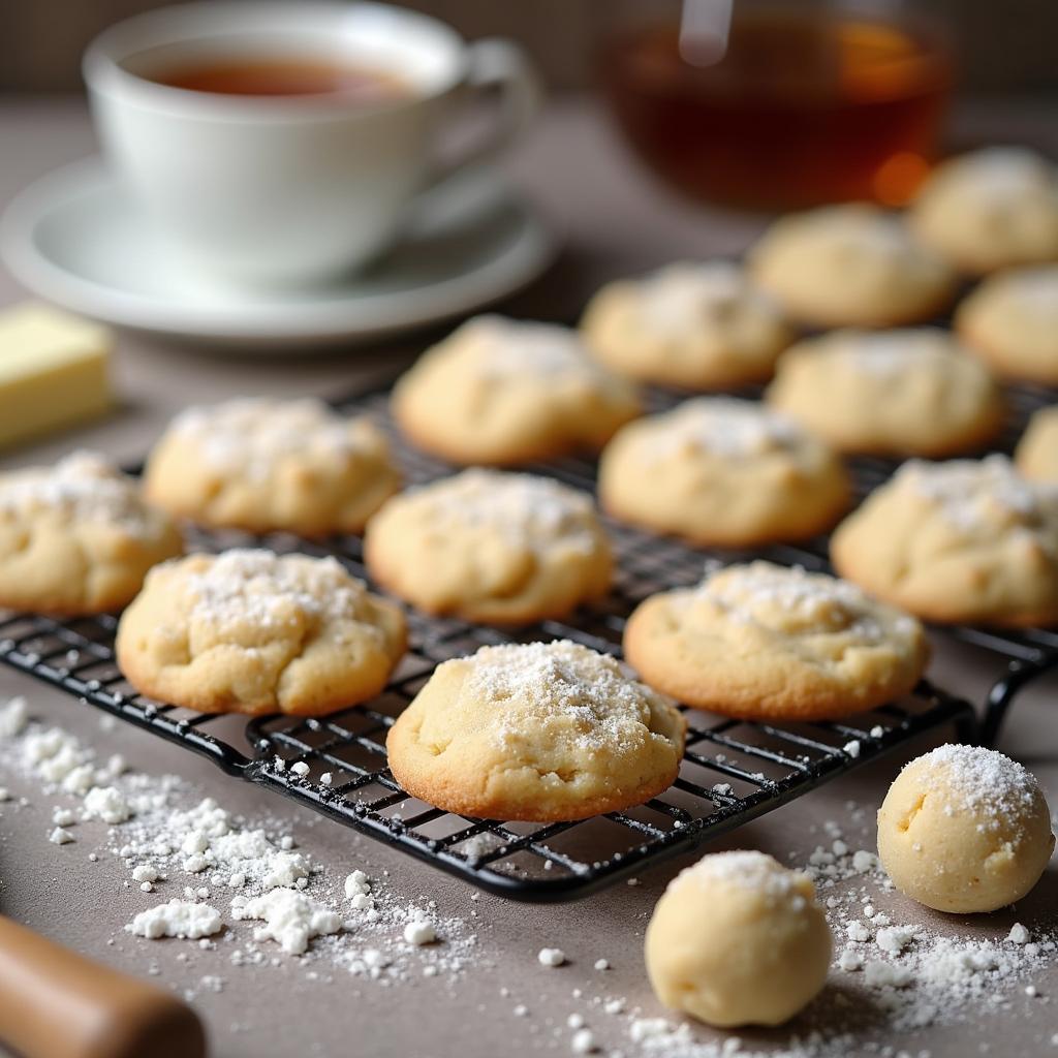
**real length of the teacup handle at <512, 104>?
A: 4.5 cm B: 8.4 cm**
A

